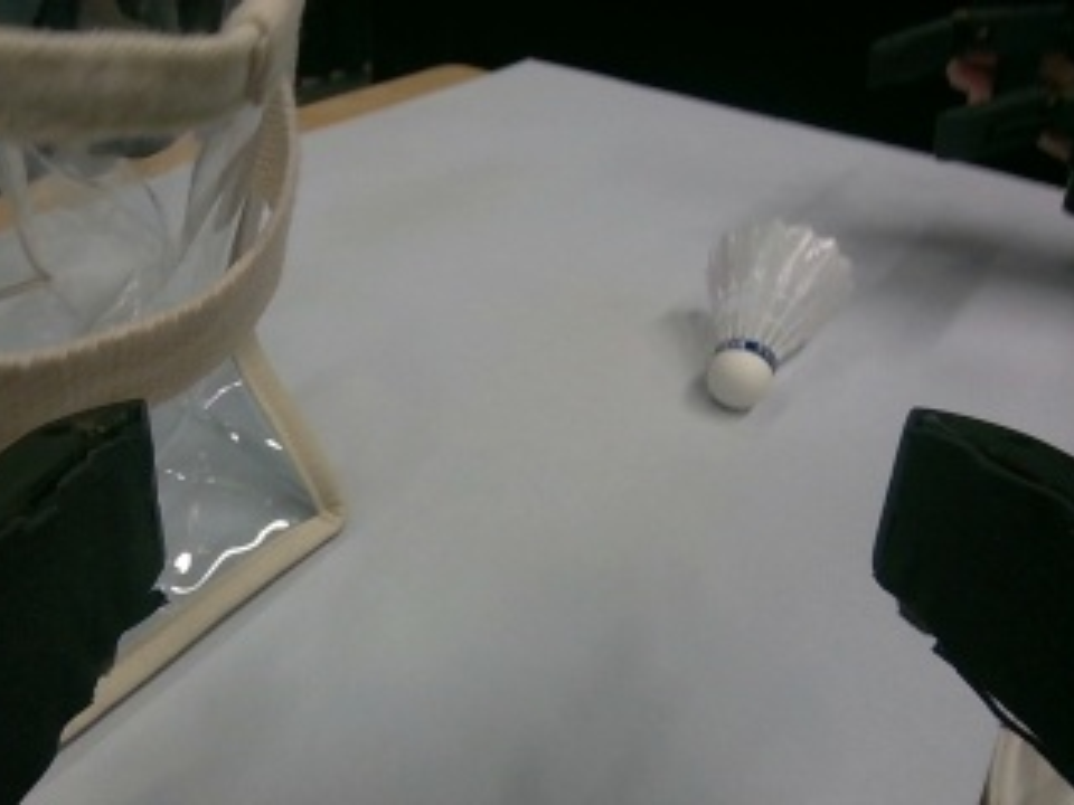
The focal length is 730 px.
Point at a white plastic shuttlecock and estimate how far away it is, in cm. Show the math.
Pixel: (776, 270)
Opposite edges: (709, 262), (802, 344)
Size in the image = sqrt((802 - 709)**2 + (344 - 262)**2) = 124 px
Actual size ~ 5.6 cm
Depth = focal length * actual size / size in the image = 730 * 5.6 / 124 = 33.0 cm
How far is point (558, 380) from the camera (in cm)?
32.1
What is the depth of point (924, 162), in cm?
53.5
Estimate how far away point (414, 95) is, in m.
0.624
